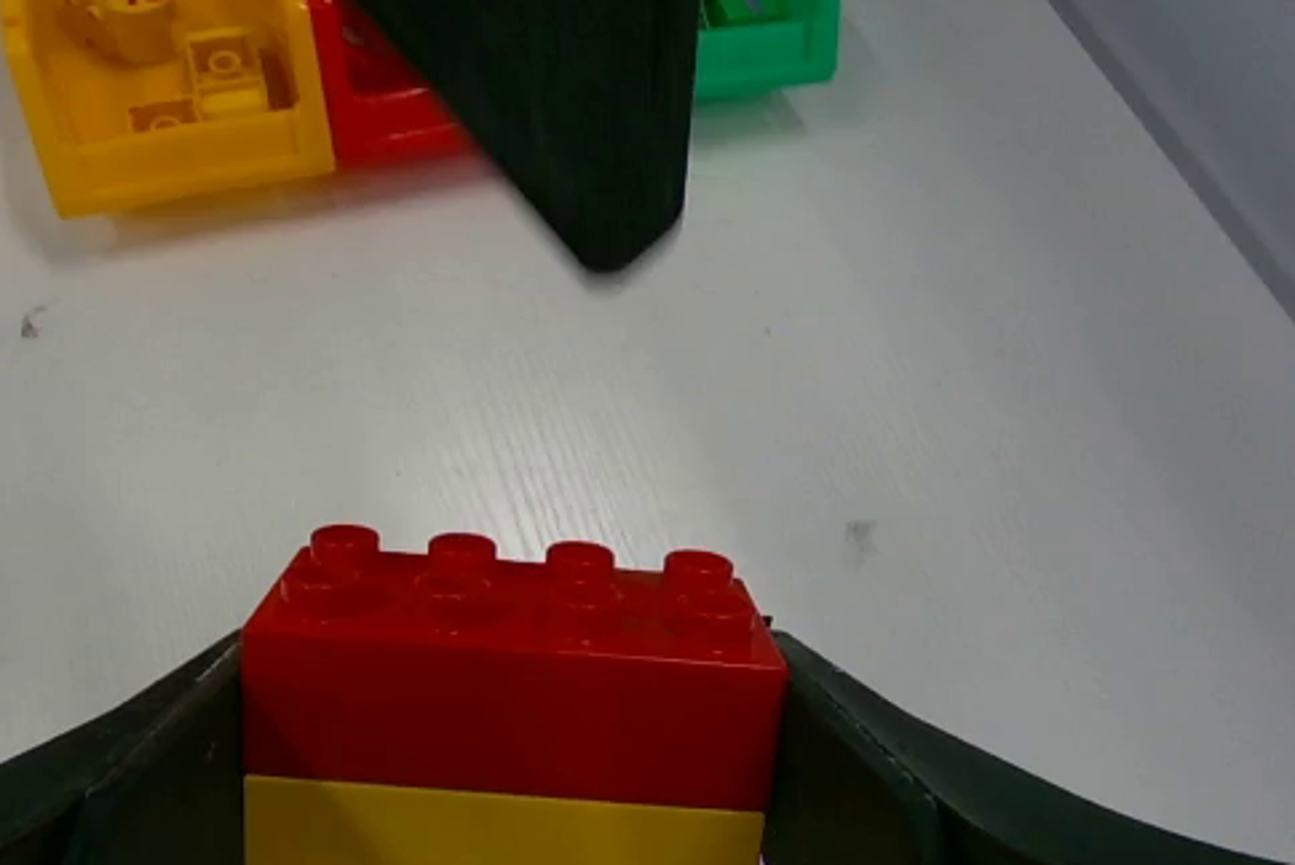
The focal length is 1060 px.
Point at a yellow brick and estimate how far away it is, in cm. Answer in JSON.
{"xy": [507, 855], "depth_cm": 12.5}
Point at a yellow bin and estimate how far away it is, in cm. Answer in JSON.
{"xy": [169, 167], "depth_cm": 44.0}
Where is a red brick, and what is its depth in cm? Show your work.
Position in the image: (509, 673)
Endpoints: (243, 646), (782, 685)
Size in pixels = √((782 - 243)² + (685 - 646)²) = 540 px
Actual size ≈ 6.3 cm
Depth = focal length · actual size / size in pixels = 1060 · 6.3 / 540 = 12.4 cm
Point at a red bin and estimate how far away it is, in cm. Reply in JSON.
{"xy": [383, 113], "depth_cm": 45.4}
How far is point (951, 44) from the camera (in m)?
0.56
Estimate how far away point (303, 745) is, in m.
0.12
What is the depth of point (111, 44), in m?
0.49
